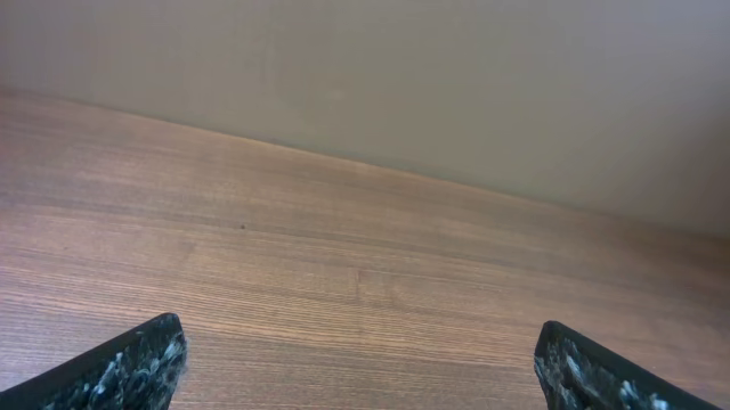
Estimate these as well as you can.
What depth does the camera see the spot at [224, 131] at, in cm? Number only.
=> 60.1
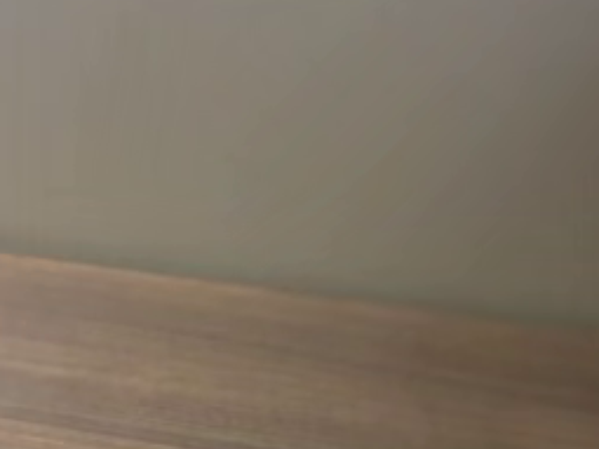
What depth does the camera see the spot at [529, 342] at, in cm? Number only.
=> 61.3
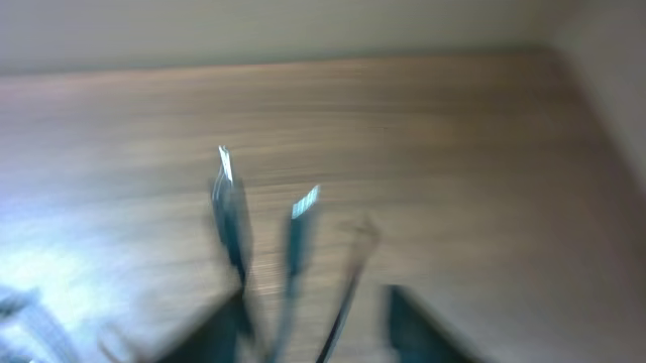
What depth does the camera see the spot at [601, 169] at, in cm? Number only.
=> 56.2
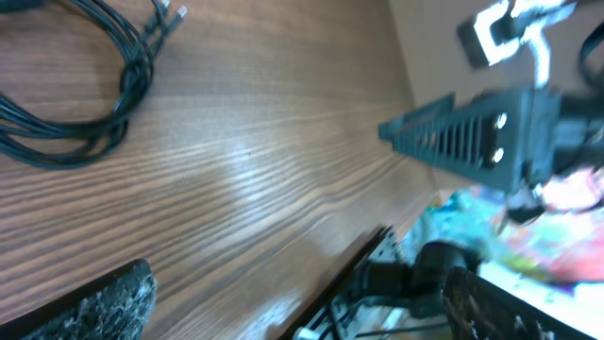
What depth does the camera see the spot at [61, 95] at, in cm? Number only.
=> 21.2
